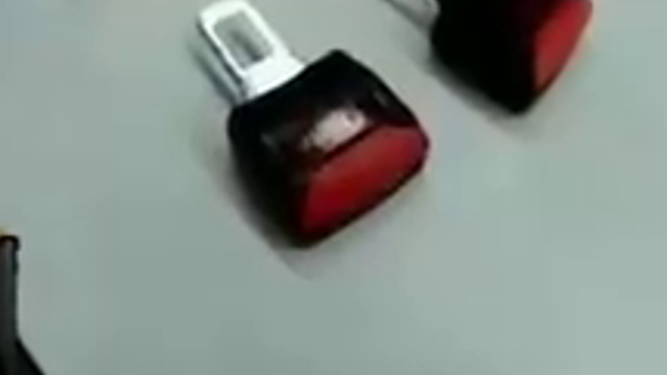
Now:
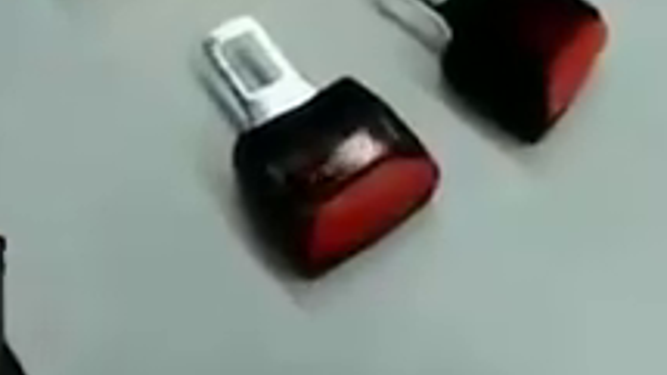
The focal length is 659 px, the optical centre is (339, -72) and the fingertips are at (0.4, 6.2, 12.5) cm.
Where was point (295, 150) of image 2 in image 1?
[287, 121]
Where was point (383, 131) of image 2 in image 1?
[373, 102]
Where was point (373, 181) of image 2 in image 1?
[364, 150]
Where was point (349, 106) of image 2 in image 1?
[339, 78]
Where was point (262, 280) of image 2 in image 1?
[256, 250]
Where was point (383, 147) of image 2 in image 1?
[373, 117]
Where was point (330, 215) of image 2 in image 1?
[322, 184]
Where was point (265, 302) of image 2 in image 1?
[259, 272]
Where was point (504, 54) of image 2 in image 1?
[491, 28]
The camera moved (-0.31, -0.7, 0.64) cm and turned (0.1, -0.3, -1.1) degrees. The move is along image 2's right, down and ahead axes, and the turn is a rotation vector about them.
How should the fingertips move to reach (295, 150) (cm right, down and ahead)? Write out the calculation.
Same point in image 1: (287, 121)
Lens distortion: too large to triangulate
Estimated depth ≈ 19.4 cm
Right of the camera ≈ -1.4 cm
Down from the camera ≈ 6.8 cm
Offset = (right, down, depth) - fingertips = (-1.4, 6.8, 19.4) - (0.4, 6.2, 12.5) = (-1.8, 0.6, 6.9) cm
If I closed now, would that point be between the fingertips? no
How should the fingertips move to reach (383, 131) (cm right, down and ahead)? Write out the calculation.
Same point in image 1: (373, 102)
Lens distortion: too large to triangulate
Estimated depth ≈ 19.9 cm
Right of the camera ≈ 1.4 cm
Down from the camera ≈ 6.4 cm
Offset = (right, down, depth) - fingertips = (1.4, 6.4, 19.9) - (0.4, 6.2, 12.5) = (1.0, 0.2, 7.4) cm
If I closed now, would that point be between the fingertips? no
